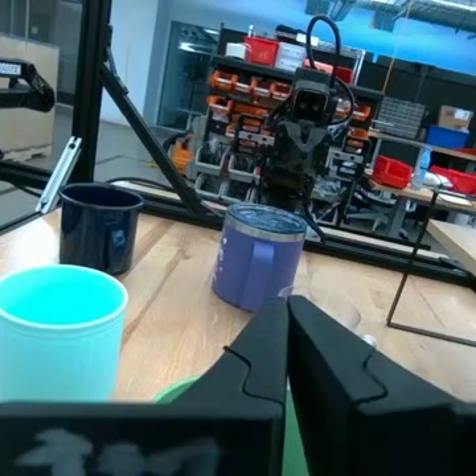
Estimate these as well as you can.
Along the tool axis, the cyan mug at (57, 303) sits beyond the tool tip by 7 in.
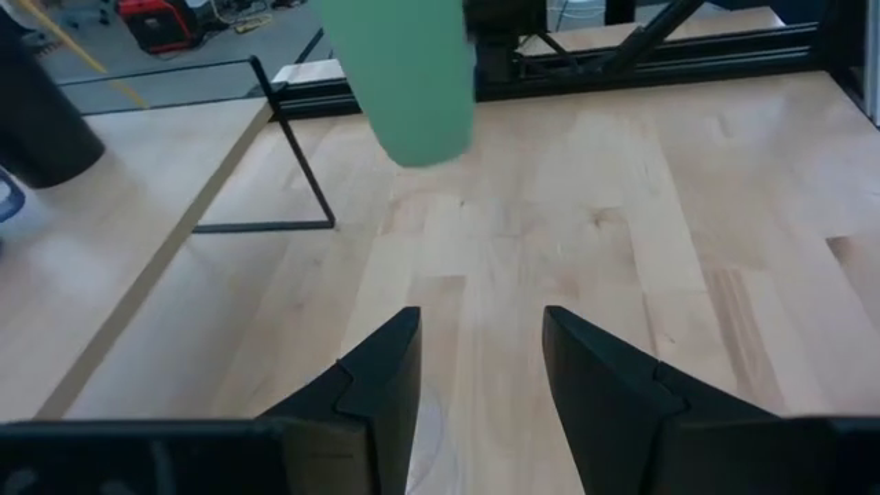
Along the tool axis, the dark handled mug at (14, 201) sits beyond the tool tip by 7 in.
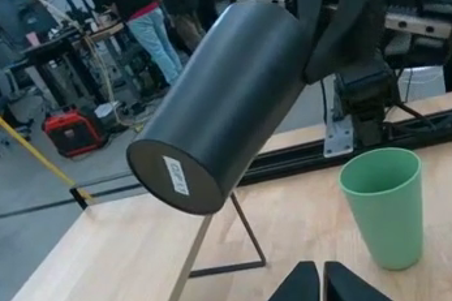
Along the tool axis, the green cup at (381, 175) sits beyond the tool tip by 14 in.
